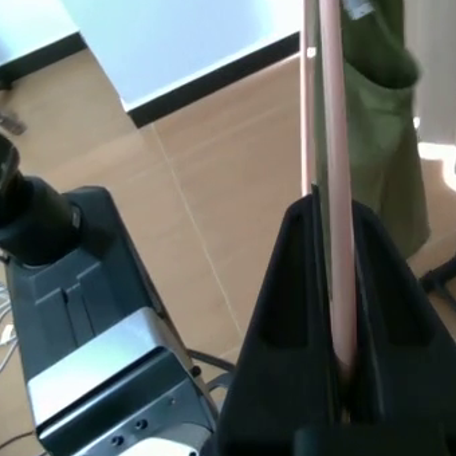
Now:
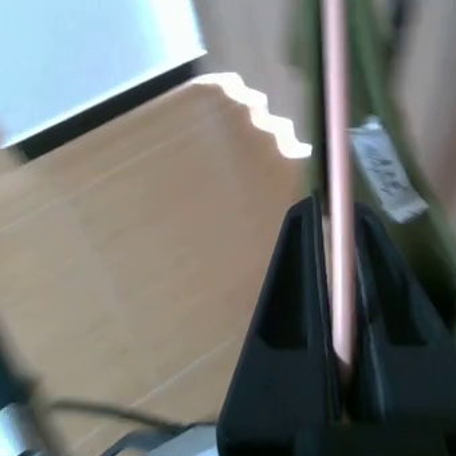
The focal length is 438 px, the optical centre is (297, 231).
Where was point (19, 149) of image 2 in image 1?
[131, 116]
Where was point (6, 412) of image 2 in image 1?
[143, 312]
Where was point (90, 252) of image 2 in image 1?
[191, 212]
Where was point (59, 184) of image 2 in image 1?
[167, 148]
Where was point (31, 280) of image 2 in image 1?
[139, 233]
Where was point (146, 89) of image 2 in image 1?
[251, 62]
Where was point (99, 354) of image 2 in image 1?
[194, 305]
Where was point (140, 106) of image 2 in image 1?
[244, 79]
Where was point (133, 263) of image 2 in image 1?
[229, 225]
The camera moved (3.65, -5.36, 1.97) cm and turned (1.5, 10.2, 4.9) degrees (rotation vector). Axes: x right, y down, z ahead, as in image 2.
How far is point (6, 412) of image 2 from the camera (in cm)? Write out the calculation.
Same point in image 1: (143, 312)
Lens distortion: too large to triangulate
Estimated depth ≈ 39.2 cm
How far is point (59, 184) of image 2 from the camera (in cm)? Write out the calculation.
Same point in image 1: (167, 148)
Lens distortion: small
With the camera's turn undone = (167, 148) rotated by (-1.5, -10.2, -4.9) degrees = (70, 170)
Parallax in y = 170 - 184 = -14 px
Pixels from centre = 170 - 231 = -61 px
Depth = (focal length · move down - pixels from centre · move ahead) / parallax = (438 · (-5.36) - (-61) · 1.97) / (-14) = (-2347.68 - (-120.17)) / (-14) = -2227.51 / (-14) = 159.1 cm
